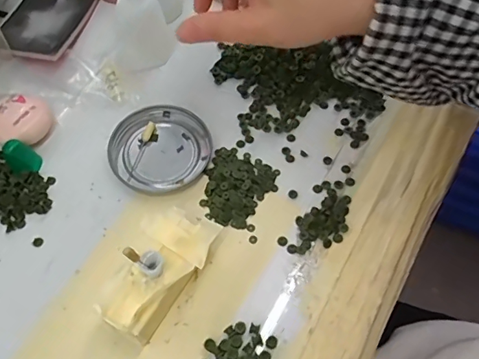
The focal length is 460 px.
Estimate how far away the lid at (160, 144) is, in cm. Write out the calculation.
Opposite edges: (107, 150), (213, 150)
Physical size ≈ 8.5 cm
Size in the image = 213 - 107 = 106 px
Distance = focal length × physical size / size in the image = 460 × 8.5 / 106 = 36.9 cm
